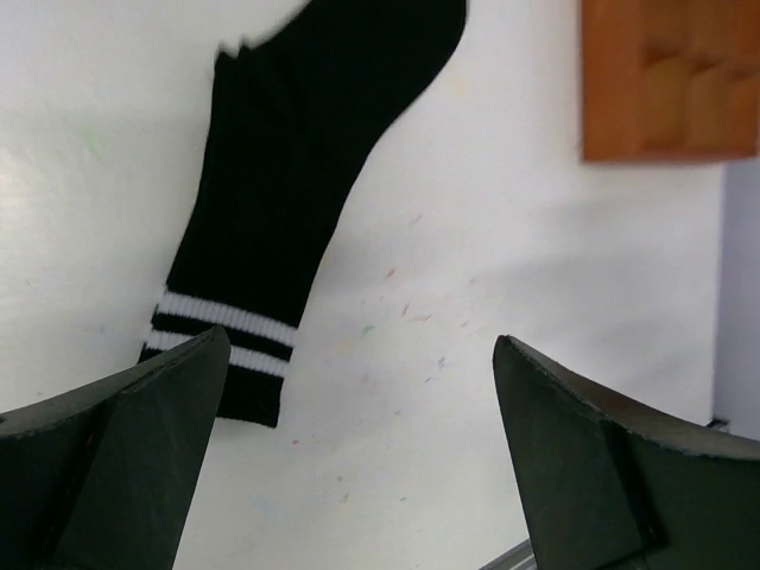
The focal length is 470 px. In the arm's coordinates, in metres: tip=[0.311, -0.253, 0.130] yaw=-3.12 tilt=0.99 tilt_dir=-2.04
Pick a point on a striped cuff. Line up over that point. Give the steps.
Striped cuff: pixel (263, 341)
Going straight down, the gripper lands at: (241, 311)
Error right in the picture ~ 0.013 m
Error up in the picture ~ -0.016 m
Picture right, in the arm's axes = (cos(yaw), sin(yaw)) = (cos(-3.12), sin(-3.12)) = (-1.000, -0.022)
Picture up, in the arm's axes = (-sin(yaw), cos(yaw)) = (0.022, -1.000)
Move = error right * picture right + error up * picture up = 0.013 * (-1.000, -0.022) + (-0.016) * (0.022, -1.000) = (-0.013, 0.016) m
Target = tip + move = (0.311, -0.253) + (-0.013, 0.016) = (0.298, -0.237) m
Distance to move = sqrt((-0.013)**2 + 0.016**2) = 0.021 m
Lined up before moving (within 0.02 m)? 0.021 >= 0.02, so no
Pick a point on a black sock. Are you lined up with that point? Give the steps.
Black sock: pixel (306, 100)
Going straight down, the gripper lands at: (241, 311)
Error right in the picture ~ 0.031 m
Error up in the picture ~ 0.111 m
Picture right, in the arm's axes = (cos(yaw), sin(yaw)) = (cos(-3.12), sin(-3.12)) = (-1.000, -0.022)
Picture up, in the arm's axes = (-sin(yaw), cos(yaw)) = (0.022, -1.000)
Move = error right * picture right + error up * picture up = 0.031 * (-1.000, -0.022) + 0.111 * (0.022, -1.000) = (-0.029, -0.112) m
Target = tip + move = (0.311, -0.253) + (-0.029, -0.112) = (0.282, -0.365) m
Distance to move = sqrt((-0.029)**2 + (-0.112)**2) = 0.116 m
Lined up (within 0.02 m)? 0.116 >= 0.02, so no
